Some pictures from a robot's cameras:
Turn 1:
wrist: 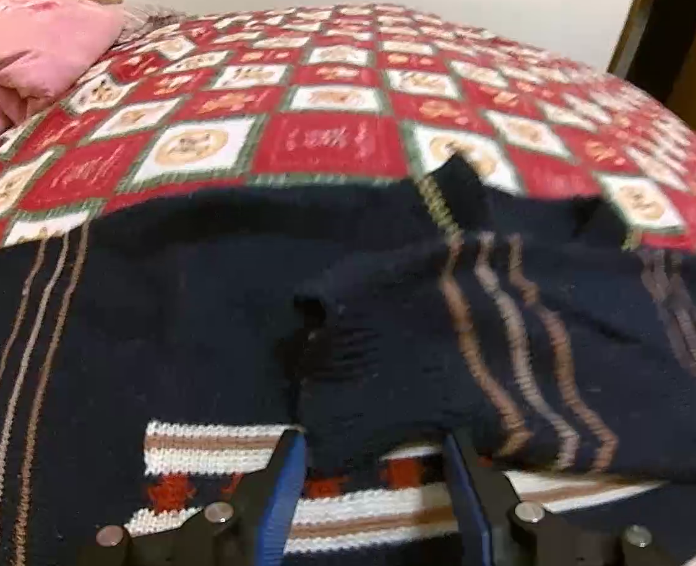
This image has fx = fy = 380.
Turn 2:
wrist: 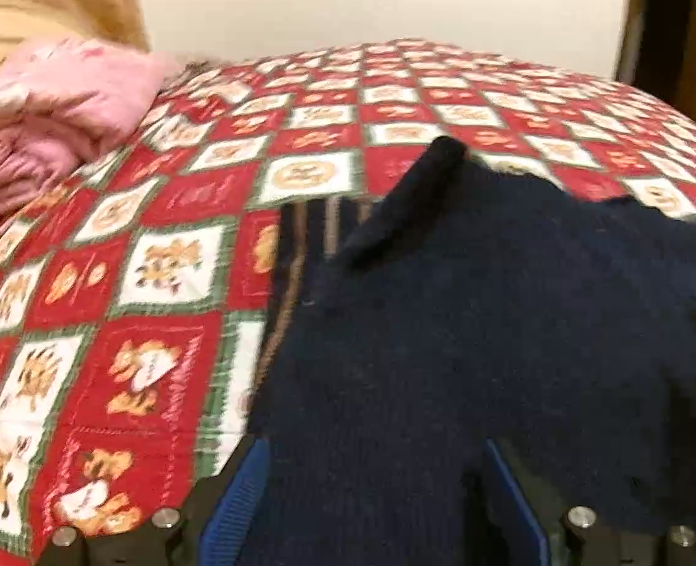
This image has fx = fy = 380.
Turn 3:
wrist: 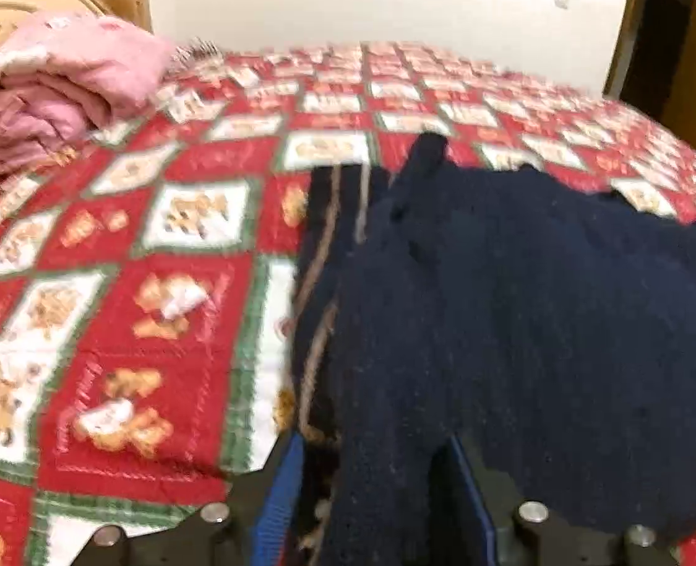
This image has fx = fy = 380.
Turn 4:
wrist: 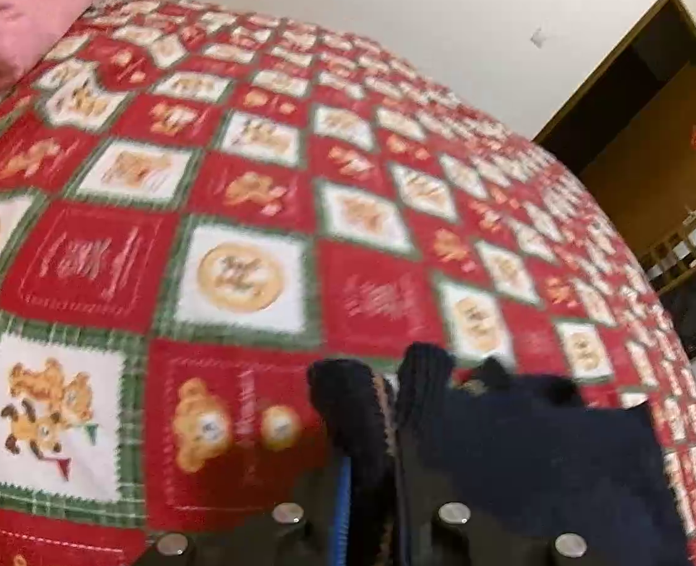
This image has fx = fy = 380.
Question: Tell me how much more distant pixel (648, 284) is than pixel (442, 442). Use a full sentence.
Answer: Taking pixel (442, 442) as the reference, pixel (648, 284) is farther away by 625 mm.

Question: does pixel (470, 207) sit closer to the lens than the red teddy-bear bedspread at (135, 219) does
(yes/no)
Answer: no

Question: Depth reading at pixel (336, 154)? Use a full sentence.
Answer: Pixel (336, 154) is at a depth of 389 mm.

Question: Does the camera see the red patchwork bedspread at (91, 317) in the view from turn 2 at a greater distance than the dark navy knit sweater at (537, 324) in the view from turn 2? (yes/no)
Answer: yes

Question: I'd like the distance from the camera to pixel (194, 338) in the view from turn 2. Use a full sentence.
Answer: Pixel (194, 338) in the view from turn 2 is at a depth of 206 mm.

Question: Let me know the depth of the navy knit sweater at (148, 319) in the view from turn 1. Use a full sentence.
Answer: In camera coordinates, the navy knit sweater at (148, 319) in the view from turn 1 has a depth of 142 mm.

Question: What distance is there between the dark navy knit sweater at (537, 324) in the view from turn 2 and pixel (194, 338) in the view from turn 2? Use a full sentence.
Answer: distance from the dark navy knit sweater at (537, 324) in the view from turn 2 to pixel (194, 338) in the view from turn 2 is roughly 184 mm

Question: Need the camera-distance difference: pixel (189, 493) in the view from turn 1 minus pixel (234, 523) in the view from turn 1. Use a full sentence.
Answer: Pixel (189, 493) in the view from turn 1 is farther from the camera than pixel (234, 523) in the view from turn 1 by 31 mm.

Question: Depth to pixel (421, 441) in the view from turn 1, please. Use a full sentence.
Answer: The camera is separated from pixel (421, 441) in the view from turn 1 by 116 mm.

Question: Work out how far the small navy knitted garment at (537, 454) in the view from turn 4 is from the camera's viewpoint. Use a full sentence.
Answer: The small navy knitted garment at (537, 454) in the view from turn 4 appears at a camera distance of 199 mm.

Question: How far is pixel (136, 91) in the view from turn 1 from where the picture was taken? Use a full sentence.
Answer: The scene depth at pixel (136, 91) in the view from turn 1 is 359 mm.

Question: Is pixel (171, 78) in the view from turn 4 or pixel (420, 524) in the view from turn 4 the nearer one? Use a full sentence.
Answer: Of pixel (171, 78) in the view from turn 4 and pixel (420, 524) in the view from turn 4, the one in front from the camera's view is pixel (420, 524) in the view from turn 4.

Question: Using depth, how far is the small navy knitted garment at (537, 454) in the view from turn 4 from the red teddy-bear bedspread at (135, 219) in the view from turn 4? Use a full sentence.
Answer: A string stretched from the small navy knitted garment at (537, 454) in the view from turn 4 to the red teddy-bear bedspread at (135, 219) in the view from turn 4 would measure 299 mm.

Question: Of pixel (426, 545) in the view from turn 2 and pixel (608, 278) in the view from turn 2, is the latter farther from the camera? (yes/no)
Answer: yes

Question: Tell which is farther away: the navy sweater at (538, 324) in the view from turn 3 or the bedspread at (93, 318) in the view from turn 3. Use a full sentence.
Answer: Between the navy sweater at (538, 324) in the view from turn 3 and the bedspread at (93, 318) in the view from turn 3, the greater distance from the camera belongs to the bedspread.

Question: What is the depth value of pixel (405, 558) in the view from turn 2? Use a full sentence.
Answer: Pixel (405, 558) in the view from turn 2 lies at roughly 91 mm from the camera.

